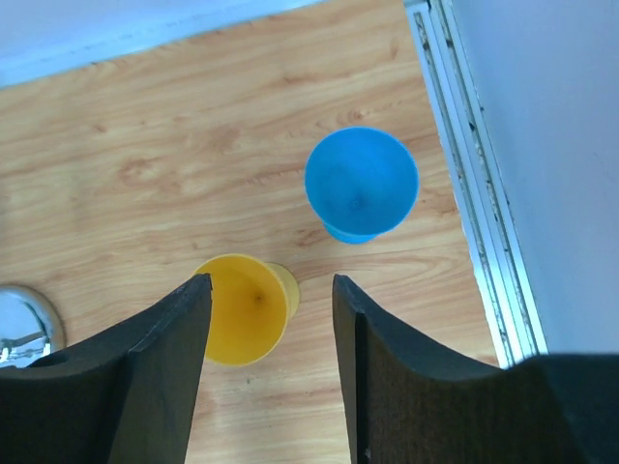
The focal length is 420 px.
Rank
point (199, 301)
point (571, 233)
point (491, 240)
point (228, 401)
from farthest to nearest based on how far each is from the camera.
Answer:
1. point (491, 240)
2. point (228, 401)
3. point (571, 233)
4. point (199, 301)

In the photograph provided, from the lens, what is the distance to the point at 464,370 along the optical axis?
6.8 centimetres

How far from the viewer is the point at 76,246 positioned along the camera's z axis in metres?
0.49

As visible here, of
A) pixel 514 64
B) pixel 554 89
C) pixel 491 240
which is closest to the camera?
pixel 554 89

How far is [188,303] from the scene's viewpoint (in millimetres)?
112

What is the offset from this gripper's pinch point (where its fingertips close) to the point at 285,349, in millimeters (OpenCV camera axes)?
(-13, 111, 311)

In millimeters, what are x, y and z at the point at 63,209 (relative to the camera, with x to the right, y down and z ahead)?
(-304, -28, 495)

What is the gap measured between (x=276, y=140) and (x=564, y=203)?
300 mm

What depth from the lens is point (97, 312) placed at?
1.568ft

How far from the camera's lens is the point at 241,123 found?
1.611 ft

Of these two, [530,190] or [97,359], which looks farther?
[530,190]

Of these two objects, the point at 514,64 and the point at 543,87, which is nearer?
the point at 543,87

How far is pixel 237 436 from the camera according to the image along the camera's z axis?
0.45 meters

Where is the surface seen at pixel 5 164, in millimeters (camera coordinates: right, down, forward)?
(-389, -86, 506)

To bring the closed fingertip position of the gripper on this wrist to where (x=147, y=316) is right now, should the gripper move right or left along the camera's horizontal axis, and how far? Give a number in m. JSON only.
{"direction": "left", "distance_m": 0.026}

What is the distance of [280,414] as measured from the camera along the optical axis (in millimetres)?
453

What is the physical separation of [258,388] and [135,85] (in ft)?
1.29

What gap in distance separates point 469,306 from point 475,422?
44.0cm

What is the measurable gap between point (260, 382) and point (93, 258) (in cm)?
24.7

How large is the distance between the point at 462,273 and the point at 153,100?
0.42m

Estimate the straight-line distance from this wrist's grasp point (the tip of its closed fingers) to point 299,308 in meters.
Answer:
0.32

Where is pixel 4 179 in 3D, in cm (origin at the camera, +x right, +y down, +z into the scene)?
(-38.9, -6.7, 50.4)

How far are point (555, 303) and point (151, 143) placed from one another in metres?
0.49

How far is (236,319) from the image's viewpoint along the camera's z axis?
323 millimetres

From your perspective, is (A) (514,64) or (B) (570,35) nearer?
(B) (570,35)

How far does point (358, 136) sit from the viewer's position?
12.74 inches

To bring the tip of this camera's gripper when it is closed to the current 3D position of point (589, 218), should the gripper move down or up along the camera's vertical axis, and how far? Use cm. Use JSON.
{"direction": "up", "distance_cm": 3.0}
